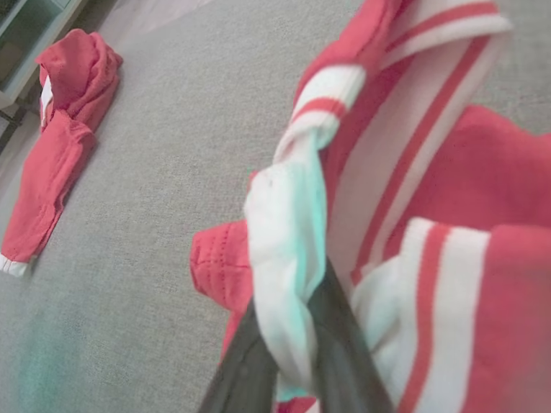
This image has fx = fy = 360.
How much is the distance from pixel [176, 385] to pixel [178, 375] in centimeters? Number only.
0.5
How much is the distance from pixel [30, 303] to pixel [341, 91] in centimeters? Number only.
34.7
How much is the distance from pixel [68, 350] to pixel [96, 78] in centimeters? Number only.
27.0
